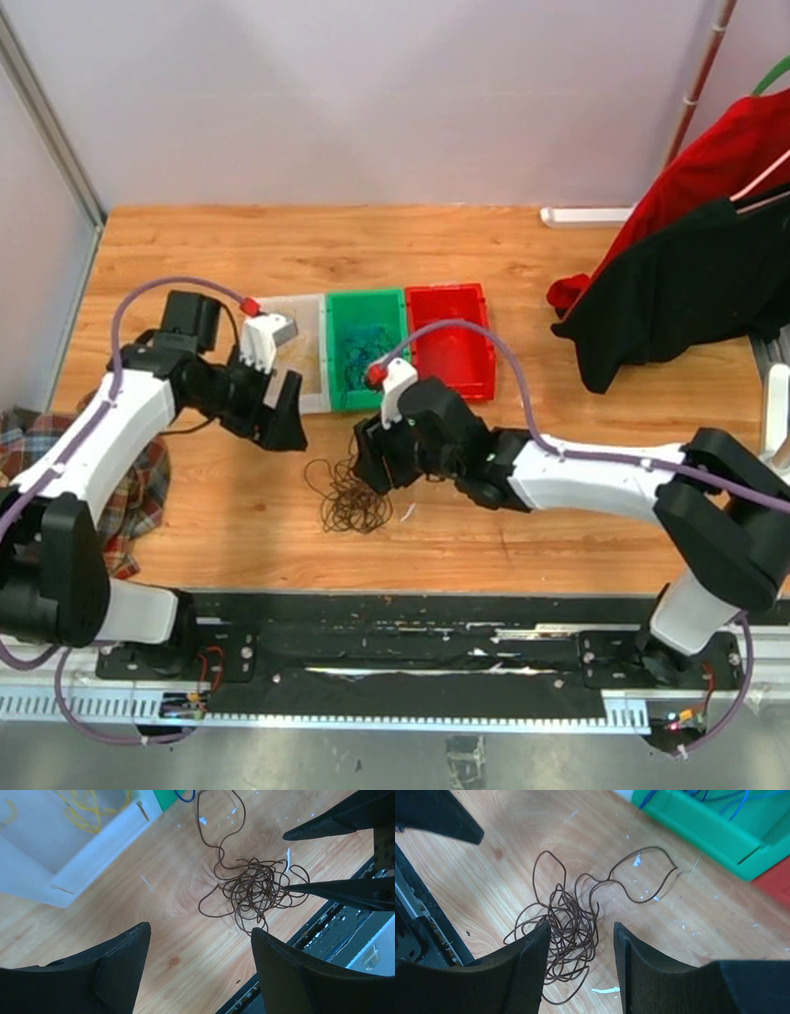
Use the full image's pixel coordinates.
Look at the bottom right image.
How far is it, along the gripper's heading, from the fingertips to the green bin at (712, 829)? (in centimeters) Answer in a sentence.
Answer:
Only counting the approach direction, the green bin at (712, 829) is forward of the fingertip plane by 6cm.
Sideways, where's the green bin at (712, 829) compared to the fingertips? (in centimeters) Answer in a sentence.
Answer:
Measured left/right from the fingertips, the green bin at (712, 829) sits 10cm to the right.
